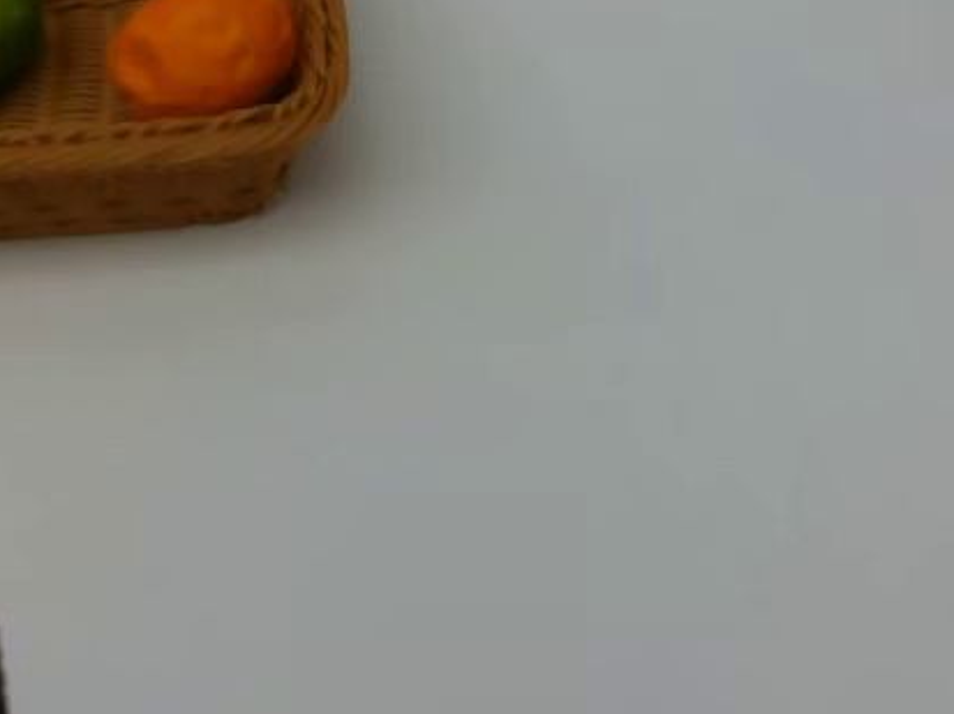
How far into the scene is the tan basket near [26, 169], counting from the camera?
A) 19.2 inches B) 9.1 inches C) 40.3 inches
A)
how much to nudge the hand left or right for the tan basket near [26, 169]
A) left 5.7 inches B) right 5.7 inches
A)
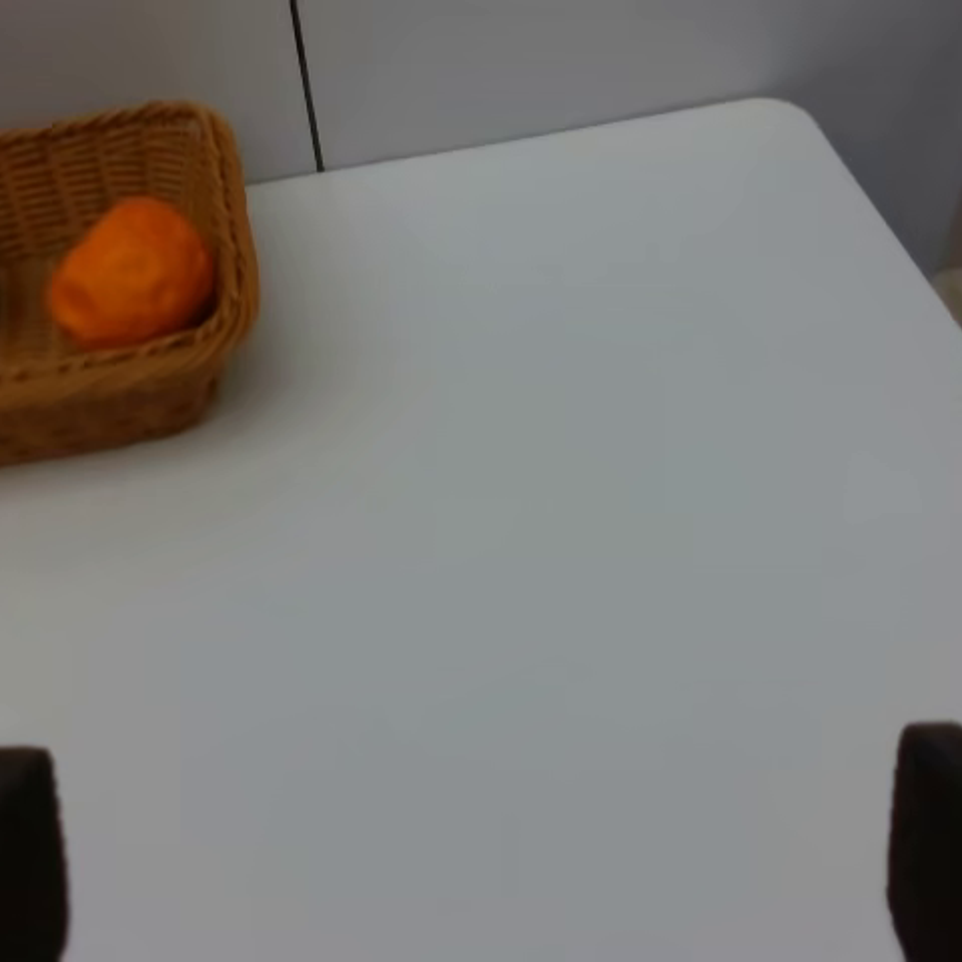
How far into the scene is the tan basket near [19, 383], counting from the camera?
A) 19.0 inches B) 13.1 inches C) 9.0 inches D) 6.2 inches
A)
how much to nudge the hand left or right for the tan basket near [19, 383]
A) right 6.6 inches B) left 6.6 inches
B)
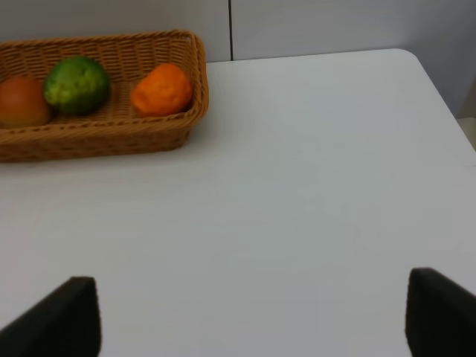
How far into the scene is the tan basket near [97, 137], counting from the camera?
A) 20.0 inches B) 33.6 inches C) 11.9 inches
A)
how much to nudge the hand left or right for the tan basket near [97, 137]
A) right 6.3 inches B) left 6.3 inches
B)
